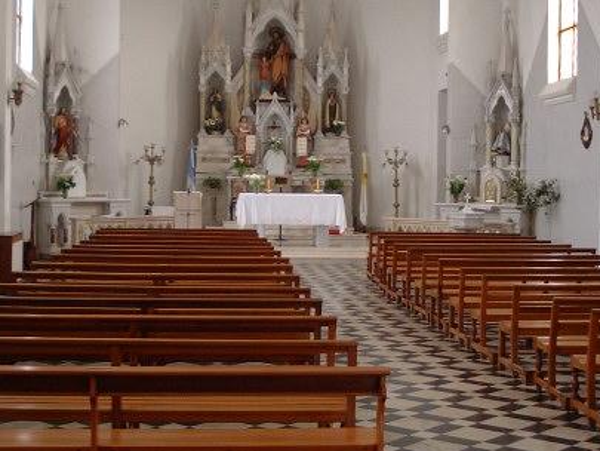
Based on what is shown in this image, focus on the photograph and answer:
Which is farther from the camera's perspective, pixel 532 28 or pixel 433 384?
pixel 532 28

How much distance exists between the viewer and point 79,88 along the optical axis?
21380 millimetres

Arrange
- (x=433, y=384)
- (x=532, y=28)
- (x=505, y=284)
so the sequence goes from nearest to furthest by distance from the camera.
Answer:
(x=433, y=384) < (x=505, y=284) < (x=532, y=28)

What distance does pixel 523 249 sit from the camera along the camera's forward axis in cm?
1247

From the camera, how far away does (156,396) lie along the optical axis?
5.35 metres

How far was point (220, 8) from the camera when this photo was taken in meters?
27.3

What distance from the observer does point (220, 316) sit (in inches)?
236

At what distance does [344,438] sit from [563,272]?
671 centimetres

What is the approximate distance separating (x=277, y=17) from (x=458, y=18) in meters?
5.94

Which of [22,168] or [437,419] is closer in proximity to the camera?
[437,419]

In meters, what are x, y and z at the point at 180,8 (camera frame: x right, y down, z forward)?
(-3.16, -5.71, 25.94)

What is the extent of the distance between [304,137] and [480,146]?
5.59 meters

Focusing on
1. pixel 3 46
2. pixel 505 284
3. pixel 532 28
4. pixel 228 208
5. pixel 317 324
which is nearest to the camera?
pixel 317 324

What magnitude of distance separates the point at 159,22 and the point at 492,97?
921 cm

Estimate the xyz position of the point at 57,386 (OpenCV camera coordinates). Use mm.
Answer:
(-987, 652, 4075)

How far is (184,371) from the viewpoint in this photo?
4.02 meters

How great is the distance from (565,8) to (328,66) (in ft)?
29.7

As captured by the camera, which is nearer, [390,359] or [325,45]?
[390,359]

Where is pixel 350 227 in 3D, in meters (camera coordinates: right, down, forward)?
(1.34, 0.06, 26.30)

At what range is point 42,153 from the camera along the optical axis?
20.0m

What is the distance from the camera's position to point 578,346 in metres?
7.34

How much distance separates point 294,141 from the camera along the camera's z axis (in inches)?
1039

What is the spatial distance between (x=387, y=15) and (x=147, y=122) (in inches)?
277
